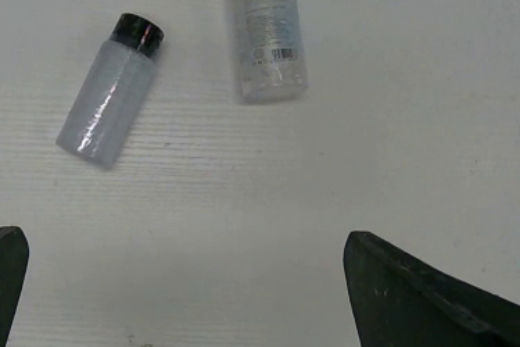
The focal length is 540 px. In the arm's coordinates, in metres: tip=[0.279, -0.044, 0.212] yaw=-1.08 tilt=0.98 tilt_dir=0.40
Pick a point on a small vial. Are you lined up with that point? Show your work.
Small vial: at (114, 92)
Going straight down, the gripper lands at: (158, 232)
Gap right in the image ≈ -0.028 m
Gap up in the image ≈ 0.082 m
Image right, in the arm's axes = (cos(yaw), sin(yaw)) = (cos(-1.08), sin(-1.08)) = (0.471, -0.882)
Image up, in the arm's axes = (-sin(yaw), cos(yaw)) = (0.882, 0.471)
Move = gap right × image right + gap up × image up = -0.028 × (0.471, -0.882) + 0.082 × (0.882, 0.471) = (0.059, 0.063) m
Target = tip + move = (0.279, -0.044) + (0.059, 0.063) = (0.338, 0.019) m
Length of the move = √(0.059² + 0.063²) = 0.086 m
Lined up (within 0.02 m)? 0.086 ≥ 0.02, so no
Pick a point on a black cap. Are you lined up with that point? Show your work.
Black cap: at (137, 34)
Going straight down, the gripper lands at: (158, 232)
Gap right in the image ≈ -0.014 m
Gap up in the image ≈ 0.118 m
Image right, in the arm's axes = (cos(yaw), sin(yaw)) = (cos(-1.08), sin(-1.08)) = (0.471, -0.882)
Image up, in the arm's axes = (-sin(yaw), cos(yaw)) = (0.882, 0.471)
Move = gap right × image right + gap up × image up = -0.014 × (0.471, -0.882) + 0.118 × (0.882, 0.471) = (0.097, 0.068) m
Target = tip + move = (0.279, -0.044) + (0.097, 0.068) = (0.376, 0.024) m
Length of the move = √(0.097² + 0.068²) = 0.118 m
Lined up (within 0.02 m)? 0.118 ≥ 0.02, so no
